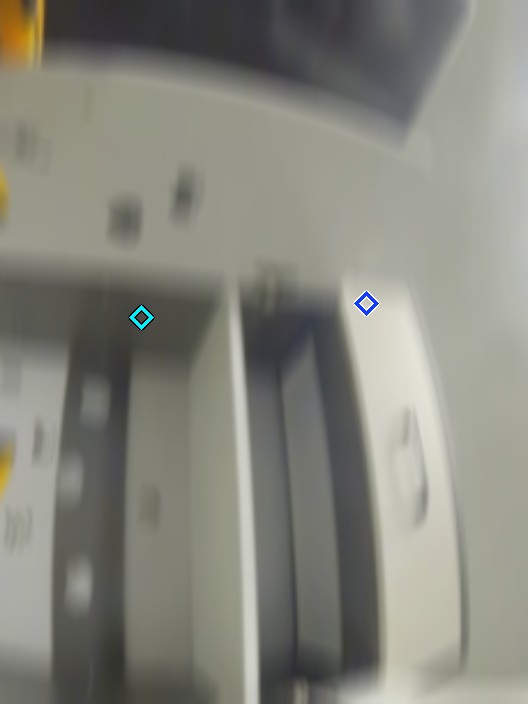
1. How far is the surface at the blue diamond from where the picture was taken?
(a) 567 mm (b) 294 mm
(a)
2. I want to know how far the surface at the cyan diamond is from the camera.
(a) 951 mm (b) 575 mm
(b)
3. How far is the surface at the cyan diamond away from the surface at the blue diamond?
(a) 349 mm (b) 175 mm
(a)
